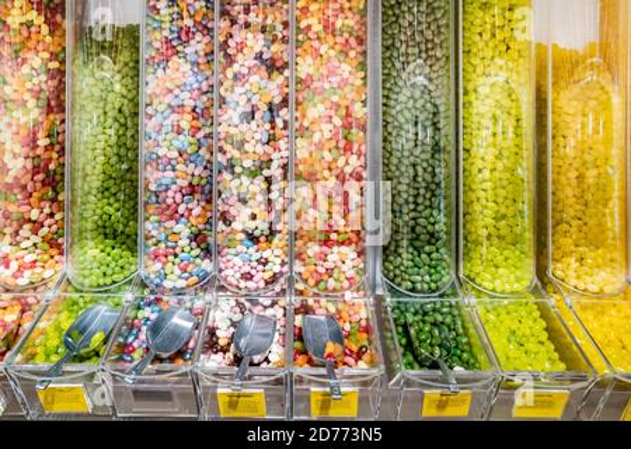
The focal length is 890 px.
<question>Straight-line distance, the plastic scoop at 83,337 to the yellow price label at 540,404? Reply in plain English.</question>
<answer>roughly 0.70 metres</answer>
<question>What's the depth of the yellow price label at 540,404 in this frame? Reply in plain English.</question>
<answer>Its depth is about 1.29 metres.</answer>
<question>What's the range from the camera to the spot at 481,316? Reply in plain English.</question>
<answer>Somewhere near 1.47 metres.</answer>
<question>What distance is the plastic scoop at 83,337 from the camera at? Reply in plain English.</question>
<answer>I'd estimate 1.37 metres.</answer>
